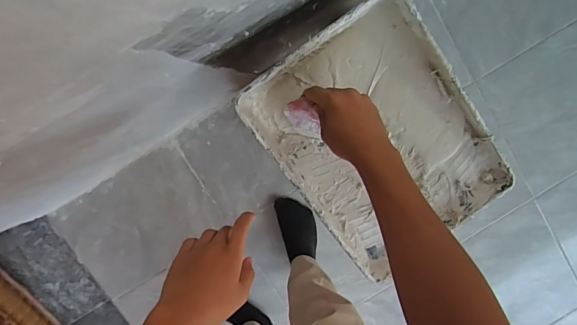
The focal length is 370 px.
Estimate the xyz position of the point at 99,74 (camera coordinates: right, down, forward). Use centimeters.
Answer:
(-16.0, -7.6, 34.4)

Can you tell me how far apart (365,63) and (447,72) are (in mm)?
118

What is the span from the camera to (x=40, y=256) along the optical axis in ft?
3.86

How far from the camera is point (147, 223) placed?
1097mm

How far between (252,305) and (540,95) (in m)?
1.02

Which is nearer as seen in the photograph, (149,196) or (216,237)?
(216,237)

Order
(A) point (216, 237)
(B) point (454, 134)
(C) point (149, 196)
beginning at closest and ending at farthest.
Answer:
(A) point (216, 237) < (B) point (454, 134) < (C) point (149, 196)

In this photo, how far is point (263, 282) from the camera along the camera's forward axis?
3.597ft

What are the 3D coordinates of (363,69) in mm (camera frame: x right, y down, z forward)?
(113, -137, 534)

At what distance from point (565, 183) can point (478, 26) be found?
0.53 meters

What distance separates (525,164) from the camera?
1.01m

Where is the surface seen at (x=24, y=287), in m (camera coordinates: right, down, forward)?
(-0.729, 0.347, 1.172)

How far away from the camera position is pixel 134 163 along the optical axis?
1.05 metres

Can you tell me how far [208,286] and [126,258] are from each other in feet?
2.70

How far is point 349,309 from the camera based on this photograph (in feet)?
2.43

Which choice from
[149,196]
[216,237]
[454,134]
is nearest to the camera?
[216,237]

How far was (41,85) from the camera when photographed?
0.990 feet

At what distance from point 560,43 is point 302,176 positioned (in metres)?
0.87

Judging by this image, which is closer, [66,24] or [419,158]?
[66,24]

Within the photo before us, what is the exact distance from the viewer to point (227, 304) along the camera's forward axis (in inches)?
16.09

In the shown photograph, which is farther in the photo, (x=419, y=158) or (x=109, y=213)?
(x=109, y=213)

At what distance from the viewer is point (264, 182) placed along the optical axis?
104.6 centimetres

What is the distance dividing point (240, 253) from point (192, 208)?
26.47 inches
